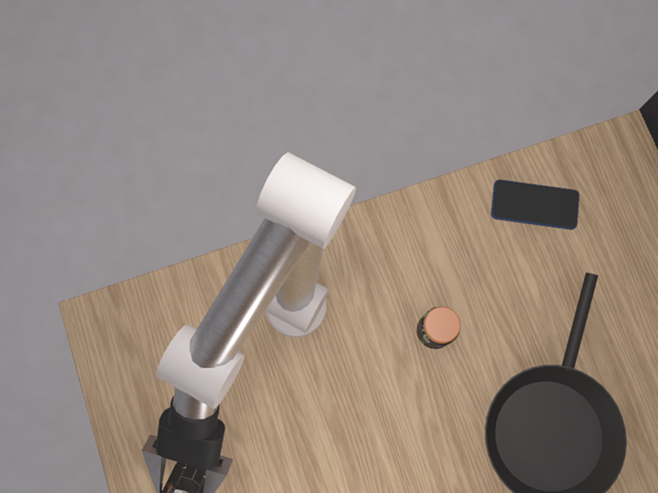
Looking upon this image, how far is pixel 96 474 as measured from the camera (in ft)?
6.872

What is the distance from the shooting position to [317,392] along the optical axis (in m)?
1.356

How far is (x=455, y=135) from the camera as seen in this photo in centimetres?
231.3

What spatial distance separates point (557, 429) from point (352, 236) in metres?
0.496

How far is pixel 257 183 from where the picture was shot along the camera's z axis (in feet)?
7.472

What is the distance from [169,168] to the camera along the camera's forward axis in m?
2.287

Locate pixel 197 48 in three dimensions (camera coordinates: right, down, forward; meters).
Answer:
(-0.405, -0.613, 2.373)

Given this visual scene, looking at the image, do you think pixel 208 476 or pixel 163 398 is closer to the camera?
pixel 208 476

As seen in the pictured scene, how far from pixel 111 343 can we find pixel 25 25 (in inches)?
56.63

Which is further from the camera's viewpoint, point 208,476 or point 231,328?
point 208,476

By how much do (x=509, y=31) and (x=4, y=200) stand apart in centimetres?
161.2

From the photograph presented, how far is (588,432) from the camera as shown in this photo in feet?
4.392

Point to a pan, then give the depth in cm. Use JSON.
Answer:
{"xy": [557, 424], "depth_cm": 134.1}

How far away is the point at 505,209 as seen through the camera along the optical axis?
1.422 metres

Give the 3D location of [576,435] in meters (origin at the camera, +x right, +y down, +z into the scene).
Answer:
(0.430, 0.330, 1.337)

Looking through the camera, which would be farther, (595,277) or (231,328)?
(595,277)

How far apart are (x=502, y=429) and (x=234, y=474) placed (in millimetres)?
473

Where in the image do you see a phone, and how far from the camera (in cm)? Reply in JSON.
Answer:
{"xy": [535, 205], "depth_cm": 142.4}

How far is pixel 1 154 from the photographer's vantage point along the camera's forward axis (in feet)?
7.527
